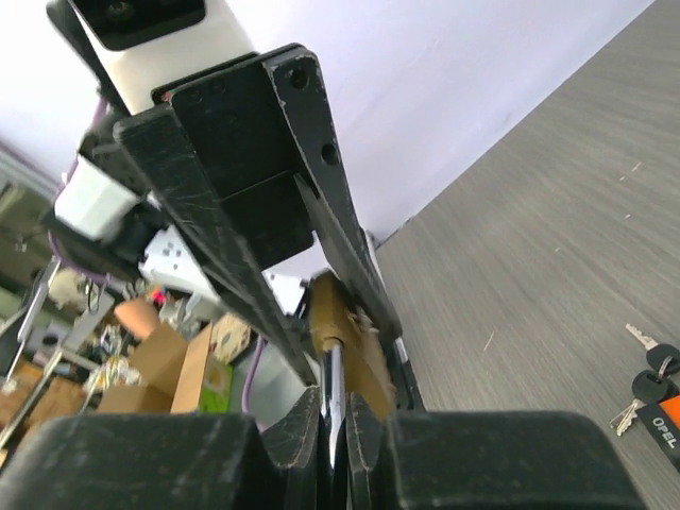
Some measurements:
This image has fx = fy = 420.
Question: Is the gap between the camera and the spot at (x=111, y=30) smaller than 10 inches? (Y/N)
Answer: Y.

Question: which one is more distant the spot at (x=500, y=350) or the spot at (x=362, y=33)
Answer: spot at (x=362, y=33)

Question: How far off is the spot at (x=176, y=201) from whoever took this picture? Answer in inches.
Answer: 5.7

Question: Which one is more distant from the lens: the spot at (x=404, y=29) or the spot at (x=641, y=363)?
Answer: spot at (x=404, y=29)

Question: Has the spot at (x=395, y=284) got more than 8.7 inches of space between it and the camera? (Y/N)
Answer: Y.

